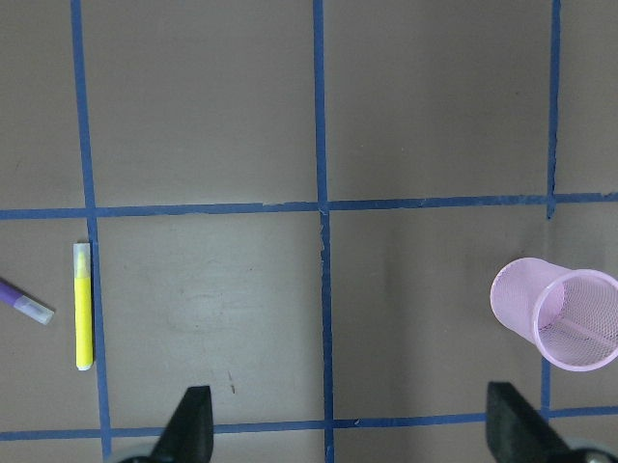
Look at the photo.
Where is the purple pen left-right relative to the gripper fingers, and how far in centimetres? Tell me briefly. To be in line with the purple pen, the fingertips should slide 32.3 cm left.
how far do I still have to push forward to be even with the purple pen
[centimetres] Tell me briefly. The approach depth from the fingertips to the purple pen is about 29.8 cm.
